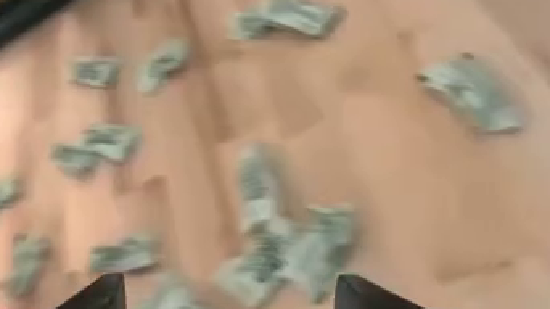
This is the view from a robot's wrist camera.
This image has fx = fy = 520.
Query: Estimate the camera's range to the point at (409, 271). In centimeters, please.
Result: 26 cm
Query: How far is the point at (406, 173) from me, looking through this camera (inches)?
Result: 12 in
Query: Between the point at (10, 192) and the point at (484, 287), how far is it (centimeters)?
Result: 36 cm
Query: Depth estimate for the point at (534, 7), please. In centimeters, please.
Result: 32 cm
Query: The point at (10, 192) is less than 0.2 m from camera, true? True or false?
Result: false
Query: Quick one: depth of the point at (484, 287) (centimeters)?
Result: 25 cm
